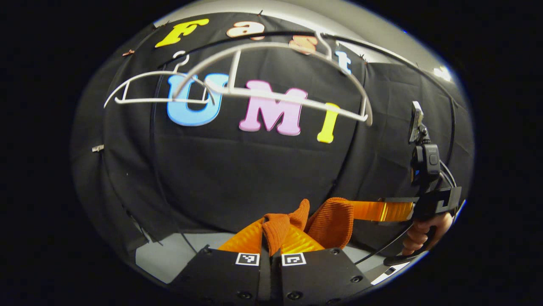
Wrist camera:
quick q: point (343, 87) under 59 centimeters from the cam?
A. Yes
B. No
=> B. No
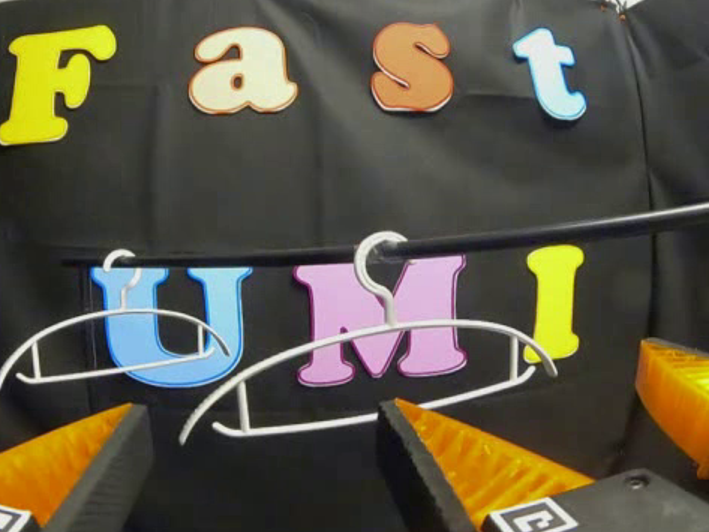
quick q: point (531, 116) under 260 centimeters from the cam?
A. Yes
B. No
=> A. Yes
